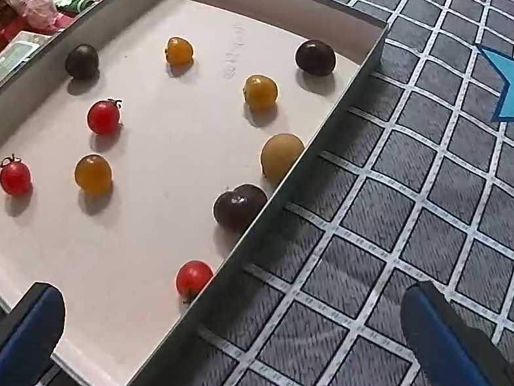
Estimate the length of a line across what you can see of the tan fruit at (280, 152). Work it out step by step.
True span ~ 2.9 cm
Edge pixels: (263, 175), (294, 135)
Span in the image = sqrt((294 - 263)**2 + (175 - 135)**2) = 51 px
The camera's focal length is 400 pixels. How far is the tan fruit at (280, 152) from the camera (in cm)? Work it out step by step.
Depth = focal length * true span / span in the image = 400 * 2.9 / 51 = 22.7 cm
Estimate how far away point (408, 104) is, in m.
0.258
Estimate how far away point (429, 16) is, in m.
0.310
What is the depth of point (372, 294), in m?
0.196
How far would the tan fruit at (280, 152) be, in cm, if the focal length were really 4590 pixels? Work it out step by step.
Depth = focal length * true span / span in the image = 4590 * 2.9 / 51 = 261.0 cm
